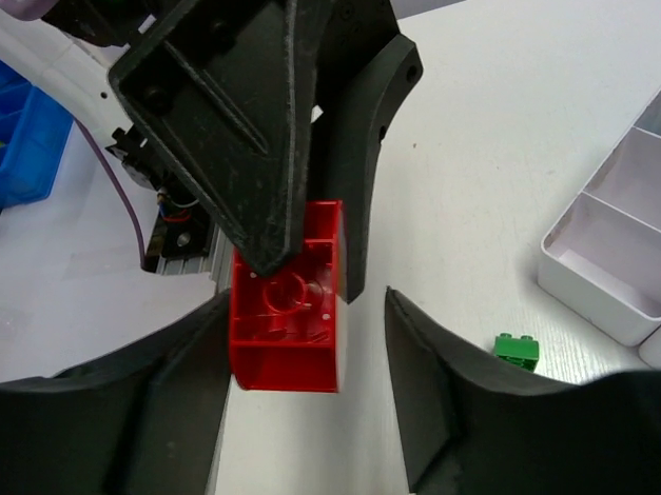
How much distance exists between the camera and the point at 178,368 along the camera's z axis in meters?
0.09

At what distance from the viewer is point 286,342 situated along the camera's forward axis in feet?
0.38

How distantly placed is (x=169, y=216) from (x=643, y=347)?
1.734 feet

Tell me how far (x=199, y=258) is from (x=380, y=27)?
41.1 centimetres

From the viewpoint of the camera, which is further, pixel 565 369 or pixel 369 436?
pixel 369 436

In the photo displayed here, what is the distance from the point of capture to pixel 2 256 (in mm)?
682

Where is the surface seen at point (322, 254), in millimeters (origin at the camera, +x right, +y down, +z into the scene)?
(-2, 2, 123)

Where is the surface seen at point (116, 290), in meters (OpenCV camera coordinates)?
(-0.288, 0.058, 0.552)

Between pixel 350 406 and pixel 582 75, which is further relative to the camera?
pixel 582 75

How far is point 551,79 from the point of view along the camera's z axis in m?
0.48

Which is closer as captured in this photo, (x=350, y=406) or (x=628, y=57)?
(x=350, y=406)

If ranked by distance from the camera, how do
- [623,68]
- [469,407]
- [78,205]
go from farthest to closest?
[78,205] → [623,68] → [469,407]

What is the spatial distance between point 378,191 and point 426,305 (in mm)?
153

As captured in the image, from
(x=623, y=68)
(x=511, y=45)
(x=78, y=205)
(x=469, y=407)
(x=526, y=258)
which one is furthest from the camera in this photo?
(x=78, y=205)

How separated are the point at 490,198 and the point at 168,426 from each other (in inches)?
16.32

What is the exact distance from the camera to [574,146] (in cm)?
42.8

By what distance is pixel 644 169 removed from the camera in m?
0.31

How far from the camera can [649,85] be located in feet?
1.41

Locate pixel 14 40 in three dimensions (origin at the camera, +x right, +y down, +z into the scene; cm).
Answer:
(-28.2, -18.5, 36.8)

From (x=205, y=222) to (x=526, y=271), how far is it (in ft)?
1.26

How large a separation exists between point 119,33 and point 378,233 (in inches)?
12.05

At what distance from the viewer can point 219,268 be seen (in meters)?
0.51

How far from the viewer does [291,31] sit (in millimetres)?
118
